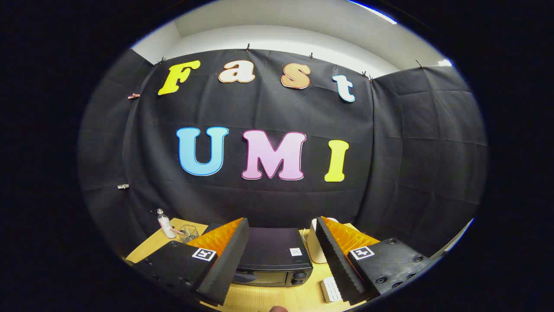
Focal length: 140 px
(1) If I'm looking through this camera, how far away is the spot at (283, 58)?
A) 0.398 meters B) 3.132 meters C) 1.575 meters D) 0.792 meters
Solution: D)
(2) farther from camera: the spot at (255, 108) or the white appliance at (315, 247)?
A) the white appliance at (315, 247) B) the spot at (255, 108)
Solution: B)
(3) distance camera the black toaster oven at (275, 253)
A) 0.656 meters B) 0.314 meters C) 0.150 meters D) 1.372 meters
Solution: B)
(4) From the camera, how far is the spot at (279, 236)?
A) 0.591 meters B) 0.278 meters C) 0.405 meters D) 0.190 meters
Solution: C)
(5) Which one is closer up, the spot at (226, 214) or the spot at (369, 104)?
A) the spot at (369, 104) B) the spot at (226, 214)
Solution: B)
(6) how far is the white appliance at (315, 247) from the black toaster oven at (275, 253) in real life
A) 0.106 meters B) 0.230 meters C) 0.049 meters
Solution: B)
